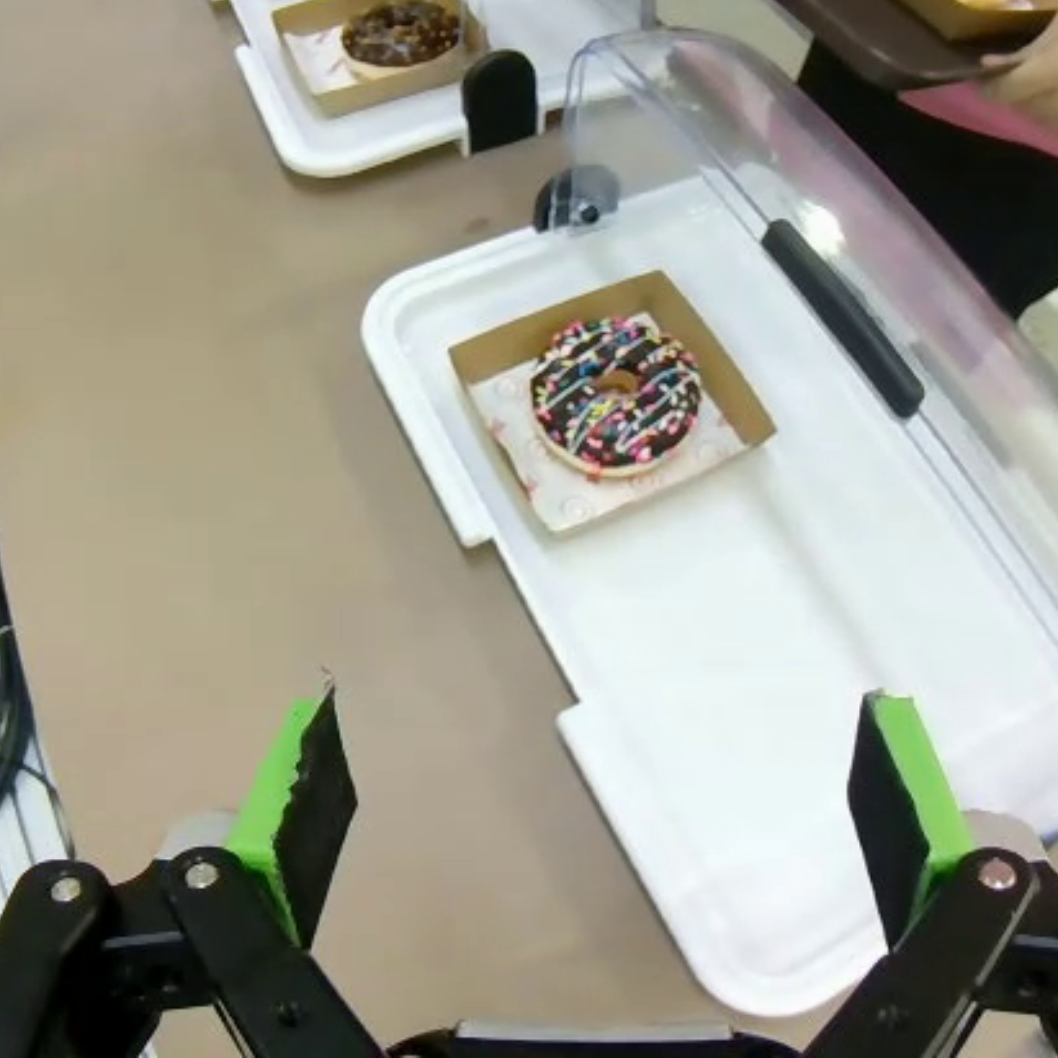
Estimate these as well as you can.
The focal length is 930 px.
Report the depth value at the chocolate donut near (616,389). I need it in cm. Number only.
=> 50.2
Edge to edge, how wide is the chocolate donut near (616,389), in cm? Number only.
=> 9.1
